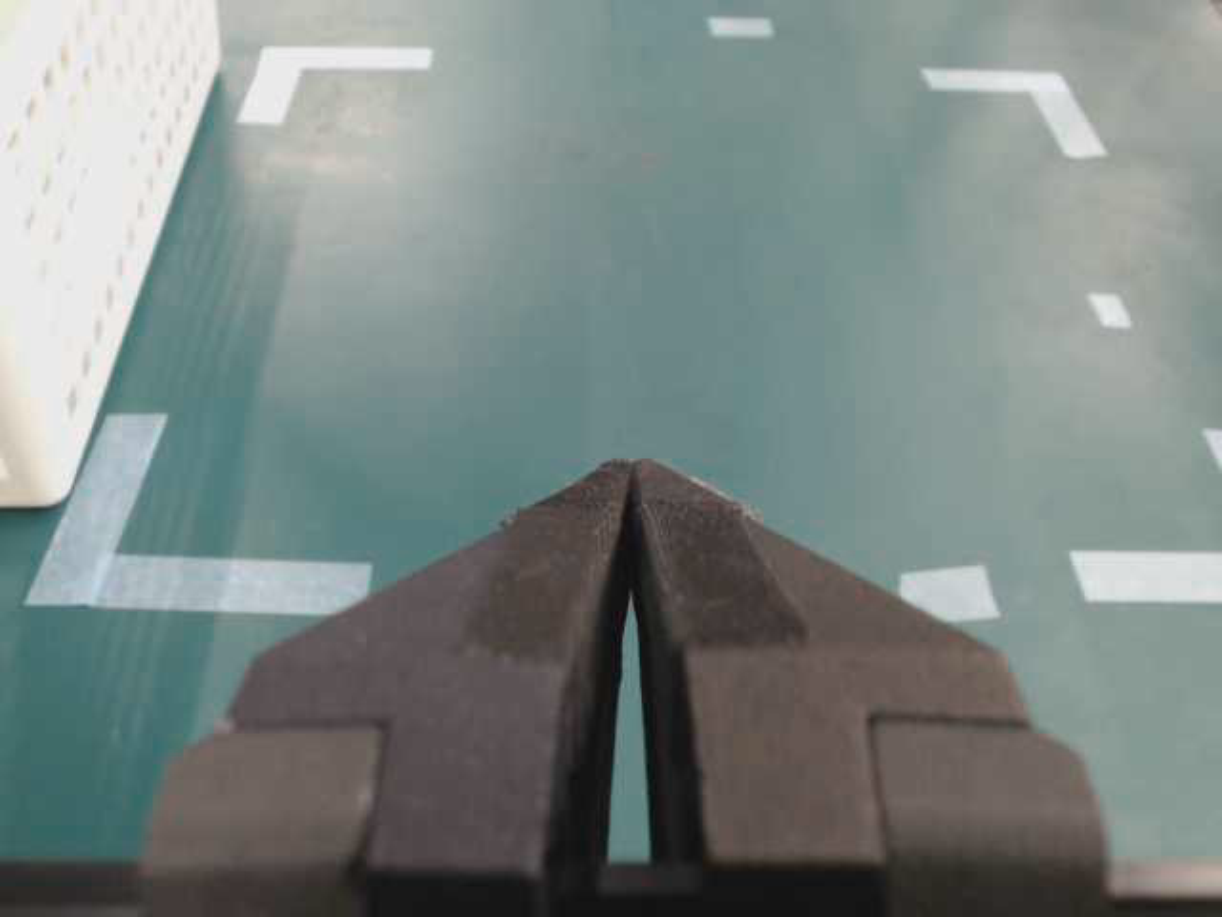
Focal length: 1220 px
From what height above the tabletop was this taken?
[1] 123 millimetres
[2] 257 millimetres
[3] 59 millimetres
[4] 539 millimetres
2
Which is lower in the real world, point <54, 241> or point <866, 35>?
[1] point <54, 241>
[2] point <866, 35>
2
